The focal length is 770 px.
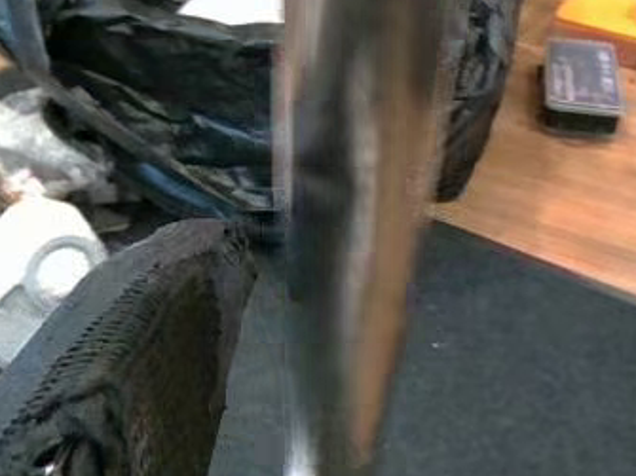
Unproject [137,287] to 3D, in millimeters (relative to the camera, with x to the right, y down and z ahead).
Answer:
(-18, 5, 80)

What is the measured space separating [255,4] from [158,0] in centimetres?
14.1

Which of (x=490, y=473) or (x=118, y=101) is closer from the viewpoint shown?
(x=490, y=473)

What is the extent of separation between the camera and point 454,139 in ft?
2.032

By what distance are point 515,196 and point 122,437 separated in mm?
766

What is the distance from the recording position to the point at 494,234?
29.89 inches

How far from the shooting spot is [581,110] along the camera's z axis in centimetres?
83.9

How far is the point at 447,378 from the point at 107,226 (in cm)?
34.0

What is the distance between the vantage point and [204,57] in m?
0.648

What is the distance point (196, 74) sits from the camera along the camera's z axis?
2.183ft

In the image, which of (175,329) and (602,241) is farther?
(602,241)

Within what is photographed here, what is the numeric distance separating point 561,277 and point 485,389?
152mm

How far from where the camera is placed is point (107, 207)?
751 millimetres

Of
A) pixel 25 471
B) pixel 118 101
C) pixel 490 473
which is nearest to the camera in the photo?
pixel 25 471

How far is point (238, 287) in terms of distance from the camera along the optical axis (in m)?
0.108

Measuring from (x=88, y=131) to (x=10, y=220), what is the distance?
3.99 inches

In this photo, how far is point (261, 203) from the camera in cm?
68.1

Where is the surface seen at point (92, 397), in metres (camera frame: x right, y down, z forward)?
(-0.018, 0.013, 0.068)

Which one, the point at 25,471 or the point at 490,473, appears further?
the point at 490,473

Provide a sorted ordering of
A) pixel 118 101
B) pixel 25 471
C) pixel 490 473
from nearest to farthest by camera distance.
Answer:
pixel 25 471 → pixel 490 473 → pixel 118 101

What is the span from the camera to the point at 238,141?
679 millimetres

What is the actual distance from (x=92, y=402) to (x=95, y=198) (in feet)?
2.293

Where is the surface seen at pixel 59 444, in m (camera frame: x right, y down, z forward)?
(-0.020, 0.016, 0.065)
